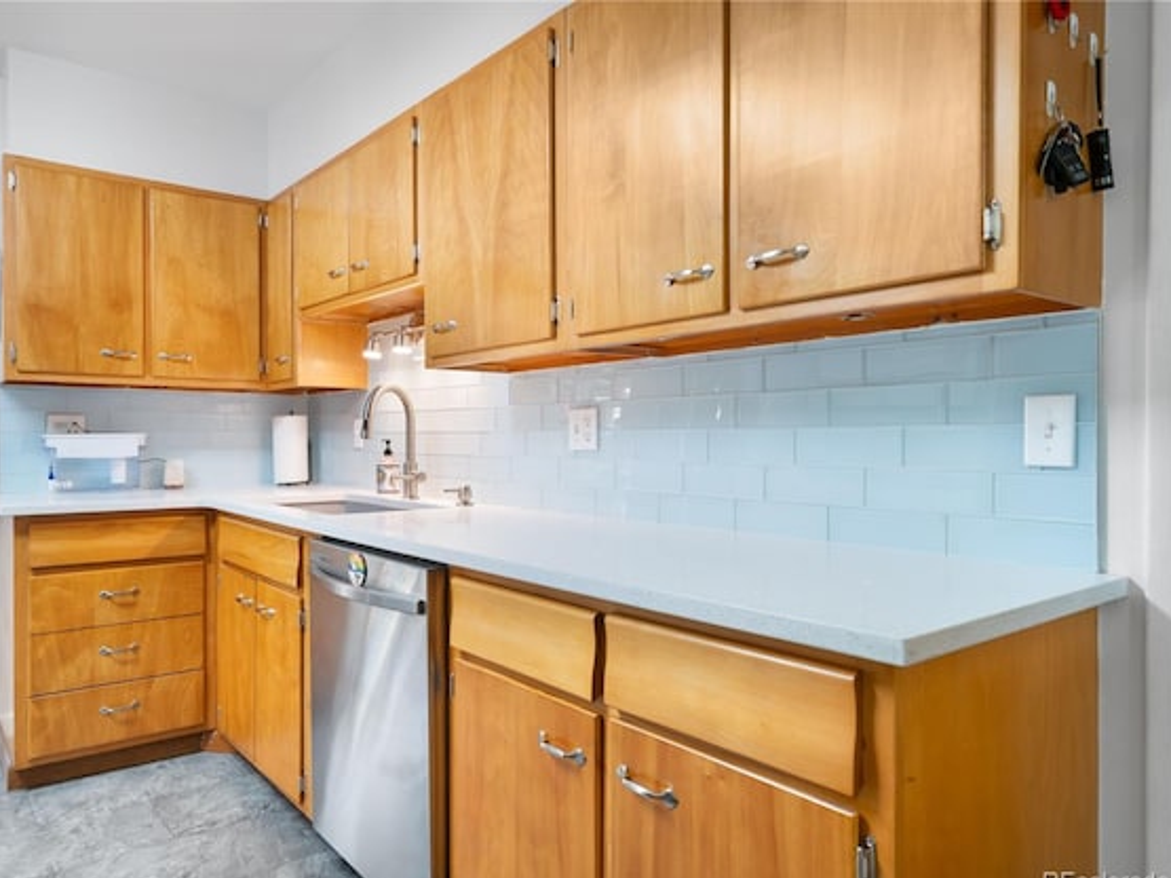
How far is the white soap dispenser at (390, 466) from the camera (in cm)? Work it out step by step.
Edges: (388, 439), (389, 493)
True size ≈ 18.9 cm
Size in pixels = √((389 - 388)² + (493 - 439)²) = 54 px
Focal length ≈ 790 px
Depth = focal length × true size / size in pixels = 790 × 18.9 / 54 = 276.5 cm
